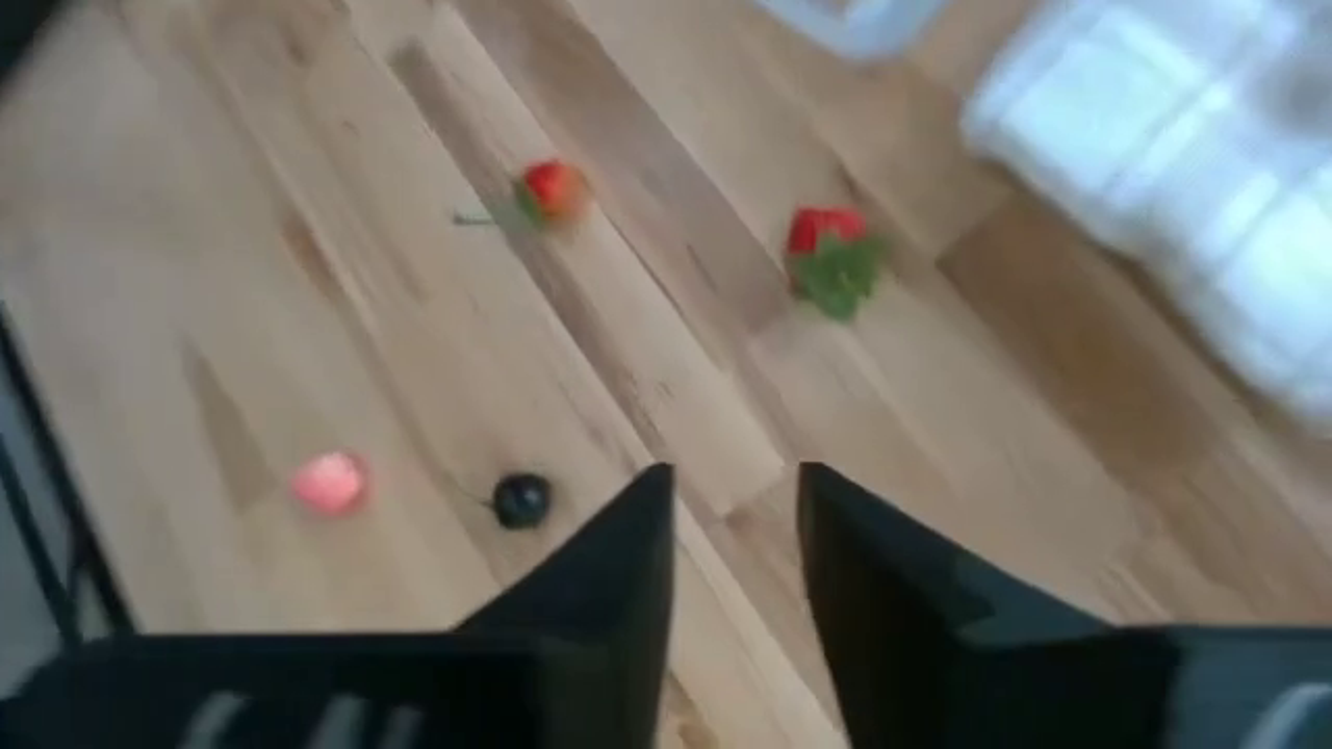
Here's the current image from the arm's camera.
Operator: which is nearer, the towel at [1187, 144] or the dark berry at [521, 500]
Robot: towel
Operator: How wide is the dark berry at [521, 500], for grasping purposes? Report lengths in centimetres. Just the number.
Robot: 2.5
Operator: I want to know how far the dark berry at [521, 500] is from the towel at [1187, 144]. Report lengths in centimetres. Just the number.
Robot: 25.8
